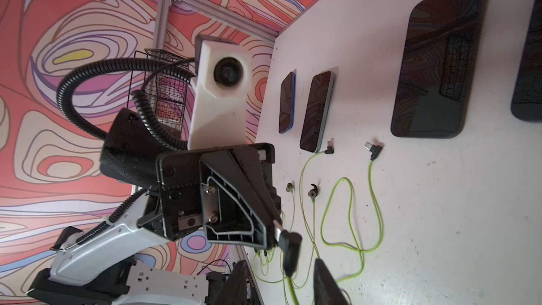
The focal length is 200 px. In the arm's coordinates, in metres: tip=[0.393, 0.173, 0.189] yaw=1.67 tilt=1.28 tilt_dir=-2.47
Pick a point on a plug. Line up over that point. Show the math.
Plug: pixel (289, 247)
Spot straight below the gripper: (470, 270)
Error right in the image ≈ -0.002 m
Error up in the image ≈ 0.009 m
Image right, in the arm's axes = (cos(yaw), sin(yaw)) = (cos(1.67), sin(1.67)) = (-0.099, 0.995)
Image up, in the arm's axes = (-sin(yaw), cos(yaw)) = (-0.995, -0.099)
Move = error right × image right + error up × image up = -0.002 × (-0.099, 0.995) + 0.009 × (-0.995, -0.099) = (-0.009, -0.003) m
New position = tip + move = (0.393, 0.173) + (-0.009, -0.003) = (0.384, 0.170) m
Distance to move = √((-0.009)² + (-0.003)²) = 0.009 m
Lined up already (within 0.02 m)? 0.009 < 0.02, so yes
